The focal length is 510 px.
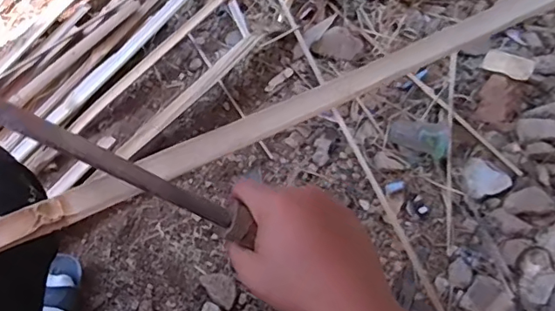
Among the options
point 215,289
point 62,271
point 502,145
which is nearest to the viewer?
point 62,271

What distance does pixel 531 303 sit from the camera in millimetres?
891

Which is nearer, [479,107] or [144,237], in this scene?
[144,237]

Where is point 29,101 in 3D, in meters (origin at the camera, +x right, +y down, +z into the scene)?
(-0.431, -0.095, 0.817)

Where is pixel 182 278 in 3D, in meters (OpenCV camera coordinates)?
(-0.154, 0.198, 0.798)

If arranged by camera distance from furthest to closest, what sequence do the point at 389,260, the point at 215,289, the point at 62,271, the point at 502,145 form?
the point at 502,145 → the point at 389,260 → the point at 215,289 → the point at 62,271

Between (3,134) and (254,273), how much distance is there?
2.062 ft

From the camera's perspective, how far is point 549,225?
93.2cm

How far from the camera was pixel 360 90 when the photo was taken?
0.427 metres

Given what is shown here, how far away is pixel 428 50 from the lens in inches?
17.60

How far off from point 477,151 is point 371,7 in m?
0.328

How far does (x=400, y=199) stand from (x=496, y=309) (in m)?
0.216

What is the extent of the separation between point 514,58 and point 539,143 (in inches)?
6.15

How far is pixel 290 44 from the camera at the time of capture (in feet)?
3.279

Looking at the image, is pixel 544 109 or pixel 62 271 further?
pixel 544 109

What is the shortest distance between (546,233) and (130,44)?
2.529ft

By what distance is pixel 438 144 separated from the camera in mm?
977

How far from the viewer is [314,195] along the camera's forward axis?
0.371 metres

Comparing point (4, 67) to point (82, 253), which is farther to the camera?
point (4, 67)

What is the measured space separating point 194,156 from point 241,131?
4.3cm

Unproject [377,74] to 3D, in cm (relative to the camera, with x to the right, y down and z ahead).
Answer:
(7.7, -6.6, 43.8)

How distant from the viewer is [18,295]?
38.1cm

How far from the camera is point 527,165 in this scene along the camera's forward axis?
0.994 metres
